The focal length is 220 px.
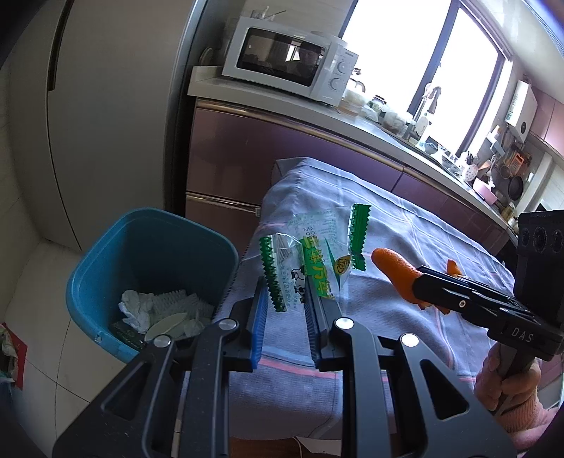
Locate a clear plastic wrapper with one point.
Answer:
(310, 254)

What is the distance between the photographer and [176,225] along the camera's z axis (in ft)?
0.93

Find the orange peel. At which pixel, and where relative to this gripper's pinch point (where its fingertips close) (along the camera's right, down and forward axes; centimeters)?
(395, 271), offset (8.3, -0.2, 1.5)

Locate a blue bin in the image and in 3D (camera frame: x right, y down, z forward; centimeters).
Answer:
(152, 254), at (-21.2, 4.2, 30.0)

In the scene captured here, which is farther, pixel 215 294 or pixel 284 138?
pixel 284 138

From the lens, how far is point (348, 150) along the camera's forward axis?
632mm

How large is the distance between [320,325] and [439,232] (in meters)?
0.51

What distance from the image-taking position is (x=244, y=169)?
655mm

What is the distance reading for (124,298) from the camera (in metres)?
0.26

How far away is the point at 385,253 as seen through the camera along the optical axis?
0.525 ft

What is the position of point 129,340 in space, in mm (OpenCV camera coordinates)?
(-217, 158, 216)

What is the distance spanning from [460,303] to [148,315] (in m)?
0.39

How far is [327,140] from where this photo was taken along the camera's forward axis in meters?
0.61

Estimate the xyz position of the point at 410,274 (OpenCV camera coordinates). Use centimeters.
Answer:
(9.2, 3.4, 13.7)

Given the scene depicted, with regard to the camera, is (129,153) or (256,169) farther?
(256,169)

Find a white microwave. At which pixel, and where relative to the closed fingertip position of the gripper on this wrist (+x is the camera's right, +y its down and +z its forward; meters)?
(289,63), offset (0.019, -0.603, 0.465)

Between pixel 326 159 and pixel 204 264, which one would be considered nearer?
pixel 204 264

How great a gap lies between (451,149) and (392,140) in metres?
1.22

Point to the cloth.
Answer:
(405, 226)

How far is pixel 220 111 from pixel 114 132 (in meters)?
0.32

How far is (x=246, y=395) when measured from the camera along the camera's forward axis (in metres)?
0.12

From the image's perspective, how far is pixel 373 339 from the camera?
6.9 cm
